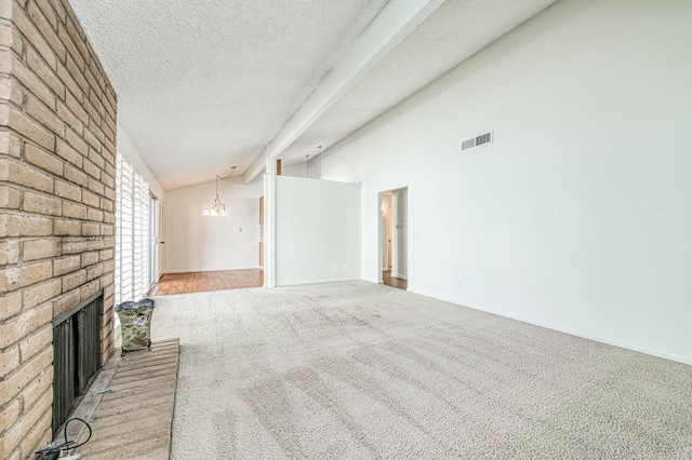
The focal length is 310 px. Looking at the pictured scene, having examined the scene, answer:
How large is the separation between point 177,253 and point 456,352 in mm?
8606

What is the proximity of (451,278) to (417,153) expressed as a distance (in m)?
2.29

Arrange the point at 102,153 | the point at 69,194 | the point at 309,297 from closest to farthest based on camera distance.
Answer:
the point at 69,194 < the point at 102,153 < the point at 309,297

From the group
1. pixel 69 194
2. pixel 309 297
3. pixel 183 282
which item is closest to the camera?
pixel 69 194

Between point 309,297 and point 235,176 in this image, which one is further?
point 235,176

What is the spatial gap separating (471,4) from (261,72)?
2342 millimetres

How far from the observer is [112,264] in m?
2.65

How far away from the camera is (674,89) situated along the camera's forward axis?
2752 millimetres

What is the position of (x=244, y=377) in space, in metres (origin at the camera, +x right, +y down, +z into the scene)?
(-0.77, 1.12, 2.38)

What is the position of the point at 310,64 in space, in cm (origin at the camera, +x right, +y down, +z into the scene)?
(-38, -179, 340)

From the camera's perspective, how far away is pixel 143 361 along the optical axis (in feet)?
7.86

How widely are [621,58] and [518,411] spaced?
3.41 meters

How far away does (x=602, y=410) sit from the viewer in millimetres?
1929

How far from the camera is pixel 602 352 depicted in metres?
2.89

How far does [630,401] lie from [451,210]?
3.28 metres

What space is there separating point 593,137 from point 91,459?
15.0 feet

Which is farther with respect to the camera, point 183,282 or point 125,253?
point 183,282

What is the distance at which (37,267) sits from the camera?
54.2 inches

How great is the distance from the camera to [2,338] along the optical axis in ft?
3.67

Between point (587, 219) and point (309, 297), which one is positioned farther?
point (309, 297)

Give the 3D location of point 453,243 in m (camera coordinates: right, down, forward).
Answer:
(1.69, 0.21, 4.95)

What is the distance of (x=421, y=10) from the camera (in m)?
2.42

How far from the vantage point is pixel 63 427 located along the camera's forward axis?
1576mm
